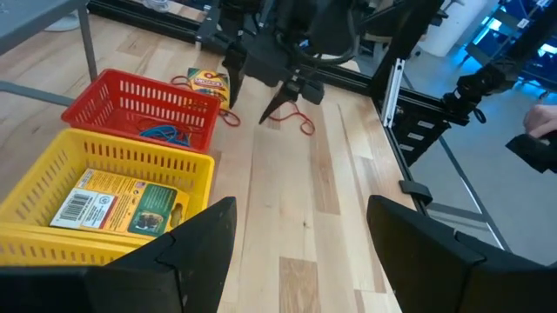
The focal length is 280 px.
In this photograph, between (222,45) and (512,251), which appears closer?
(222,45)

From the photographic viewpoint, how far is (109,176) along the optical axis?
305 millimetres

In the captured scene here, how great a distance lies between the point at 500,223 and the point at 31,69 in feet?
8.16

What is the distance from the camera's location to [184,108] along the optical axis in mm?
398

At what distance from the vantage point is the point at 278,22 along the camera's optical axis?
1.141 ft

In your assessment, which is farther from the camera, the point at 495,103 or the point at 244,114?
the point at 495,103

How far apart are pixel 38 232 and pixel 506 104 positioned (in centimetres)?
482.8

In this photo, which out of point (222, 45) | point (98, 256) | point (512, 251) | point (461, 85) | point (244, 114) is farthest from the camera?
point (512, 251)

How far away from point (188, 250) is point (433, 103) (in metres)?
0.80

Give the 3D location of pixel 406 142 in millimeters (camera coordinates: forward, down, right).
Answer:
(763, -47, 341)

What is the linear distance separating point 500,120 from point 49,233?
13.660 ft

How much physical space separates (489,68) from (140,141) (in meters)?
0.72

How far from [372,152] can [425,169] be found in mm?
1816

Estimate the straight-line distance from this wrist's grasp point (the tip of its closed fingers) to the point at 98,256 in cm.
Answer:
20.0

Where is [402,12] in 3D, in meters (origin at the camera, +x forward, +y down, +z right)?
(0.548, -0.288, 0.240)

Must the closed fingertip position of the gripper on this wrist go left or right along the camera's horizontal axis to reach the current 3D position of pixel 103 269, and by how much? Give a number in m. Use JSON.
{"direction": "left", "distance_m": 0.034}

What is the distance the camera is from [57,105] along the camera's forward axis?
0.37 metres

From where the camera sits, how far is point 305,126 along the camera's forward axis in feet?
1.69

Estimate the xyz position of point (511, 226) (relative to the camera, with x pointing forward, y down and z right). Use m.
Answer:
(1.931, 0.467, 1.601)

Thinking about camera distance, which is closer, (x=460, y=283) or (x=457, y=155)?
(x=460, y=283)

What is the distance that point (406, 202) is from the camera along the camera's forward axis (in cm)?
45.6

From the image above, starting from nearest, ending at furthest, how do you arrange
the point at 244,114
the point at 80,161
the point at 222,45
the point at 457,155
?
the point at 80,161 < the point at 244,114 < the point at 222,45 < the point at 457,155

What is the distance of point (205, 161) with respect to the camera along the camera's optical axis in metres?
0.31

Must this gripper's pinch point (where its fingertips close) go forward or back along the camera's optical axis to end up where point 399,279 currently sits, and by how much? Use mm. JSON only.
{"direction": "back", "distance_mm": 25}

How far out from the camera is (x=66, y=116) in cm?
28.9

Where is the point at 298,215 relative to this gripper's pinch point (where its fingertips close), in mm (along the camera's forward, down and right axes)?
(261, 54, 14)

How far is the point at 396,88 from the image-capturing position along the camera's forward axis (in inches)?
24.09
